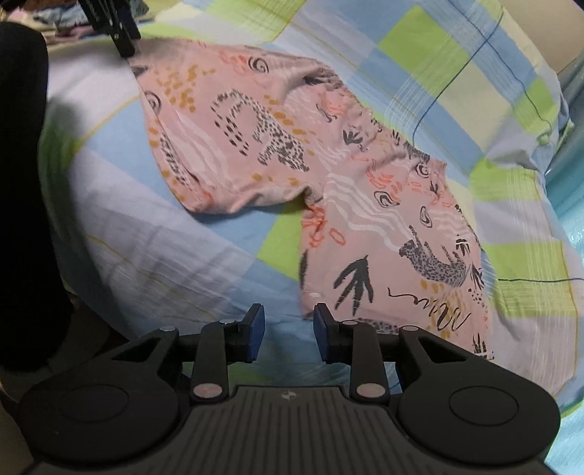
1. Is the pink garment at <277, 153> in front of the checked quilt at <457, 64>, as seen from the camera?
Yes.
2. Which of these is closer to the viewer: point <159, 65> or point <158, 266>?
Point <158, 266>.
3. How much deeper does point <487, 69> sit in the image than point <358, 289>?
21.0 cm.
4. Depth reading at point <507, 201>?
44.1 cm.
